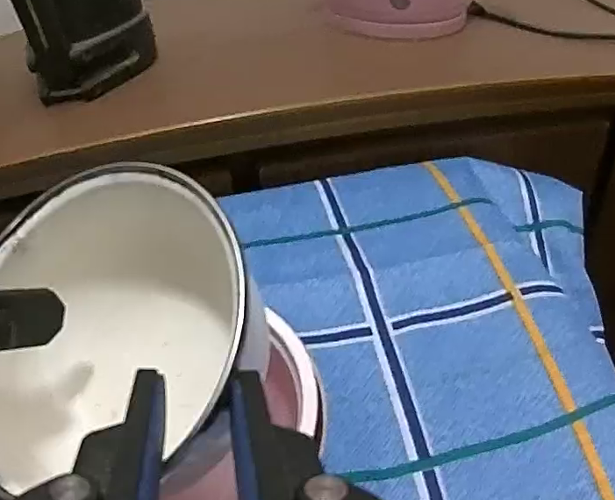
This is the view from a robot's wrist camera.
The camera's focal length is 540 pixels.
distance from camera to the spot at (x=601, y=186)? approximately 47.8 cm
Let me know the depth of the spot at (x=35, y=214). approximately 16.3 cm
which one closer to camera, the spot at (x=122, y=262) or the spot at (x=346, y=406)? the spot at (x=122, y=262)
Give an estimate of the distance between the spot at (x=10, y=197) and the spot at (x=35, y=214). approximately 23.4 cm
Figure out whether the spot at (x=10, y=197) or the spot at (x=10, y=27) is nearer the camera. the spot at (x=10, y=197)
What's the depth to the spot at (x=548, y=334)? approximately 26.3 cm
